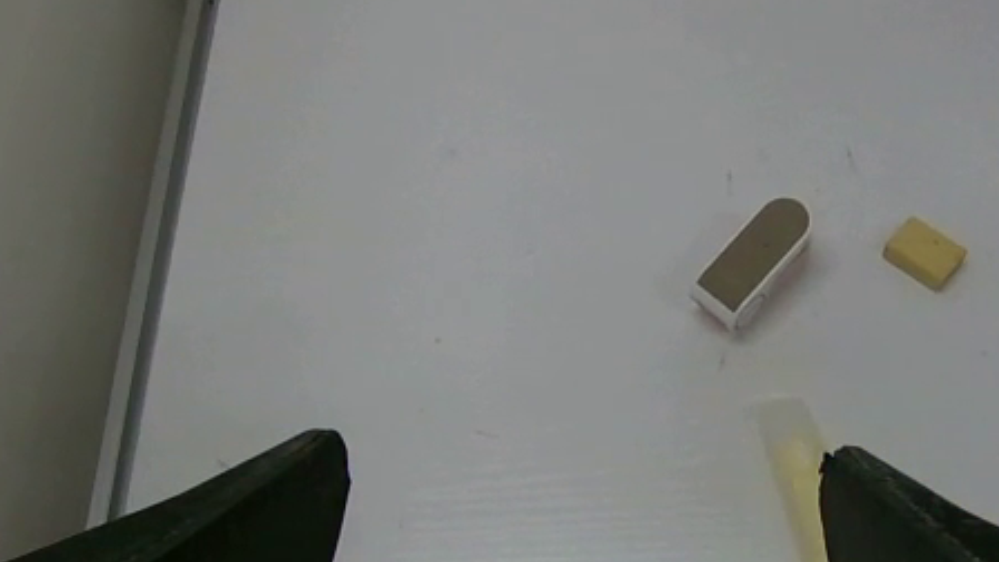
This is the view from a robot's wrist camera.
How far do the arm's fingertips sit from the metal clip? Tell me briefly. The fingertips are 10.4 inches from the metal clip.
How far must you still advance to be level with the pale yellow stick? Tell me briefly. It's 5.1 inches.
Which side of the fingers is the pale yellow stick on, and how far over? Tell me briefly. For the pale yellow stick: 3.4 inches to the right.
